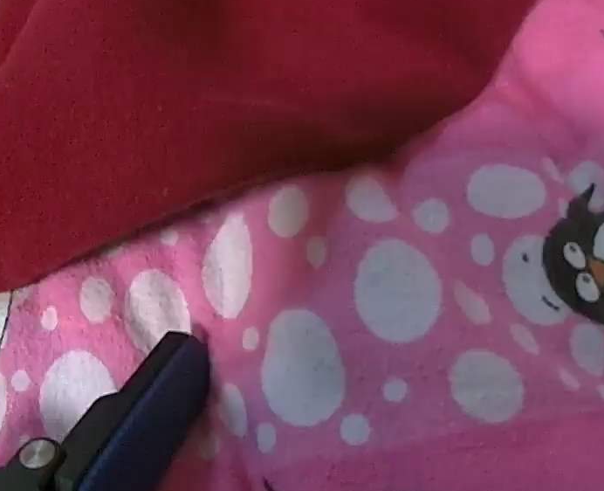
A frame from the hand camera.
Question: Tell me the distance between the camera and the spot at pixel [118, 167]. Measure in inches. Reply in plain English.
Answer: The range from the camera to the spot at pixel [118, 167] is 4.5 inches.

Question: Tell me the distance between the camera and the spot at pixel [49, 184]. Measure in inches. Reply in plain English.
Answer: The range from the camera to the spot at pixel [49, 184] is 4.6 inches.

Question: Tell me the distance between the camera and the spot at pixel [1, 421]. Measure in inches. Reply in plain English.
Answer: The range from the camera to the spot at pixel [1, 421] is 4.2 inches.

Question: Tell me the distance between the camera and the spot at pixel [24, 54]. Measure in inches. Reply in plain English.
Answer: The range from the camera to the spot at pixel [24, 54] is 4.3 inches.

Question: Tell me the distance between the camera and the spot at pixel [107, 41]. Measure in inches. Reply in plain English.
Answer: The range from the camera to the spot at pixel [107, 41] is 4.3 inches.

